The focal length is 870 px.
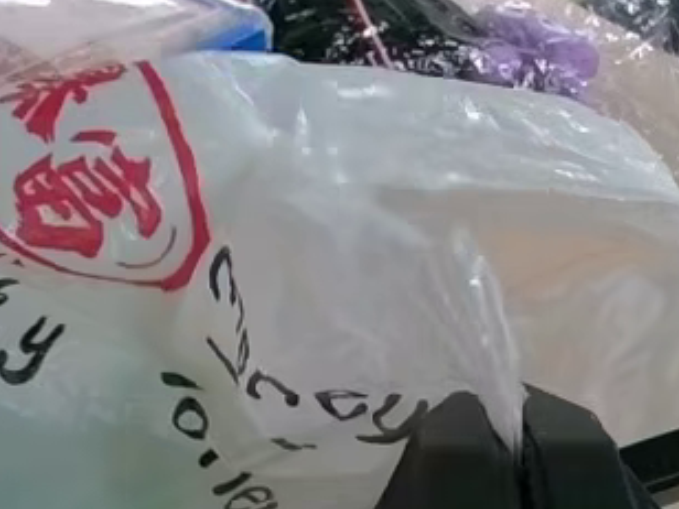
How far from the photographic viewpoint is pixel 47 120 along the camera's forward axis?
169 millimetres

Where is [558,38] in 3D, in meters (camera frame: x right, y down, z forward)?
(0.131, -0.128, 0.526)

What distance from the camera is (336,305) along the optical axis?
12.3 centimetres

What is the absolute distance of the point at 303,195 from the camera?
0.140 metres

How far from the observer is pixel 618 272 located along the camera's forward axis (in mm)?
134

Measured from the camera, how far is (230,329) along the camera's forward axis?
13.0 centimetres

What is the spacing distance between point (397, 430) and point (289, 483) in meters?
0.016

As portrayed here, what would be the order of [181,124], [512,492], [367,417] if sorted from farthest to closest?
[181,124] > [367,417] > [512,492]

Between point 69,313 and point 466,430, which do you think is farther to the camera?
point 69,313

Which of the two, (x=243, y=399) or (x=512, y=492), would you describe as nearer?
(x=512, y=492)

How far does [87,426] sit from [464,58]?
0.392 metres

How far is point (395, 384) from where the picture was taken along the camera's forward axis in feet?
0.365

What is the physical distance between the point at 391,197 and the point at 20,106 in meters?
0.081

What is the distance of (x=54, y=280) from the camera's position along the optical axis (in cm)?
14.3

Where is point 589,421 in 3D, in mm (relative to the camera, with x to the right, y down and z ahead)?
(24, 16, 82)

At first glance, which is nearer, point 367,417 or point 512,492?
point 512,492

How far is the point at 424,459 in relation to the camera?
77mm

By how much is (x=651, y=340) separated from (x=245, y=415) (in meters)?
0.066

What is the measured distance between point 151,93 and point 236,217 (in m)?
0.041

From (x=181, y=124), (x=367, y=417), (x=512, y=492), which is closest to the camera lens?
(x=512, y=492)

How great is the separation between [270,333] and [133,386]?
0.022 m

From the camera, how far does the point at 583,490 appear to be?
0.070 meters

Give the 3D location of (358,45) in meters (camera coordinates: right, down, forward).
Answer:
(0.011, -0.107, 0.467)
